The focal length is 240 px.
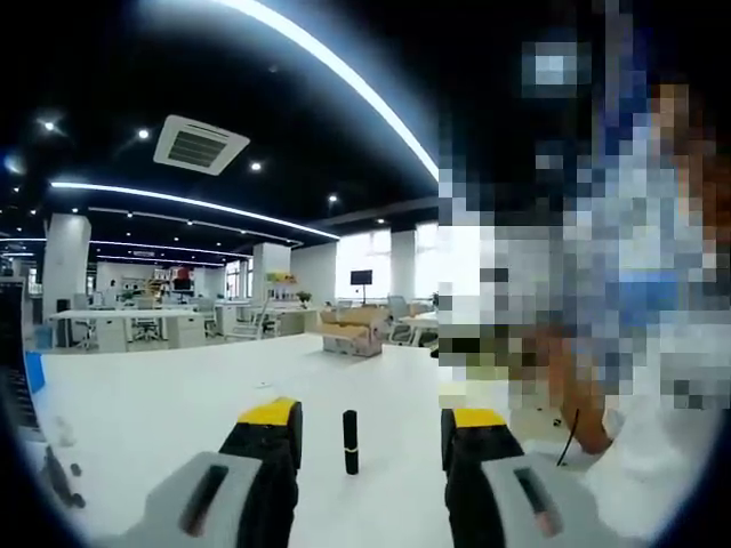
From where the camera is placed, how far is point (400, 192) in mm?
4577

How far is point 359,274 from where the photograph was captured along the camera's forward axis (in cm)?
651.9

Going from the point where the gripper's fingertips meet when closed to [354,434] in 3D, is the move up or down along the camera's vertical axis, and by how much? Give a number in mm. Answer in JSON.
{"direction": "down", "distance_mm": 144}

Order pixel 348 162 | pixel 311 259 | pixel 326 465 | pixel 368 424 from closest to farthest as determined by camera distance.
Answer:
pixel 326 465 → pixel 368 424 → pixel 348 162 → pixel 311 259

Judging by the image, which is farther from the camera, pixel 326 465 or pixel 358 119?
pixel 358 119

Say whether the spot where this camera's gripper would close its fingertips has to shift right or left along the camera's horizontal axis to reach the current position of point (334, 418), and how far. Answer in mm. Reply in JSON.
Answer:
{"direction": "left", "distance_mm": 77}

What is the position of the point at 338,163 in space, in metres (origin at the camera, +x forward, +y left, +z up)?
(3.442, 0.515, 1.972)

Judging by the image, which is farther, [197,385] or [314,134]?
[314,134]

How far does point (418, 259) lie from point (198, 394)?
5749 mm

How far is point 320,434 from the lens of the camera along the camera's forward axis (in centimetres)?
39.0

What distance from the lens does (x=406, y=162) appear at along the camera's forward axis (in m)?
3.458

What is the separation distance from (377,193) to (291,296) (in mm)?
3098

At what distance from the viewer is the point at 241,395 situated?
1.707 ft

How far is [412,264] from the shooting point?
5.974 m

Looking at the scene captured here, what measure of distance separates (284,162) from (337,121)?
3.985 ft

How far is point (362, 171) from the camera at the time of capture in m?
3.747

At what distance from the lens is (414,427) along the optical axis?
0.418m

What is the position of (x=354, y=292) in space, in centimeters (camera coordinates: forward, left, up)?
(679.7, 46.5, -13.7)

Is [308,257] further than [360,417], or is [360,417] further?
[308,257]

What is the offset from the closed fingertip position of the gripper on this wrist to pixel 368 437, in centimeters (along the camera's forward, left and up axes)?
(26.1, 0.3, -22.7)

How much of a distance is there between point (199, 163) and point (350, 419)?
10.472ft

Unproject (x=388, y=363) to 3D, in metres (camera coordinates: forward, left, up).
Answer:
(0.888, -0.068, -0.289)

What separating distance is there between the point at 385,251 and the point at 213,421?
20.508 ft

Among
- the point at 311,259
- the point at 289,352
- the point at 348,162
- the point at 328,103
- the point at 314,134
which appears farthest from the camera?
the point at 311,259

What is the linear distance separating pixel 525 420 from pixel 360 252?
260.92 inches

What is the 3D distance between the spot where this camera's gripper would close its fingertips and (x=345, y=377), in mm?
659

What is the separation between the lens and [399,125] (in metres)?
2.024
